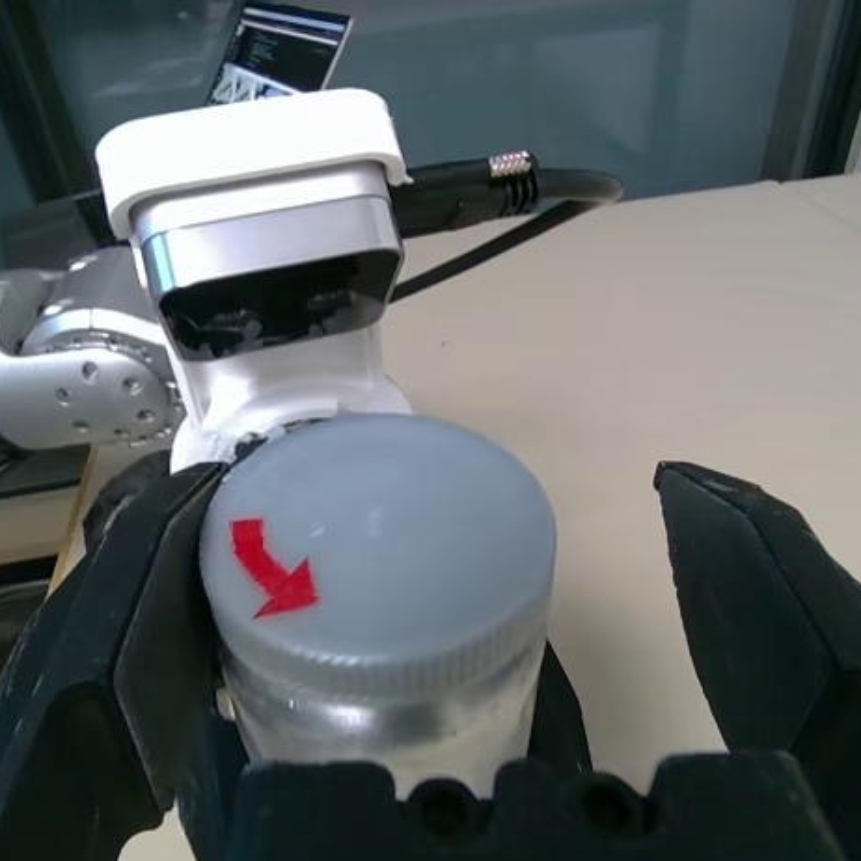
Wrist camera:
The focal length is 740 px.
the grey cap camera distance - 0.106 m
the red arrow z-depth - 0.099 m
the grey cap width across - 0.050 m
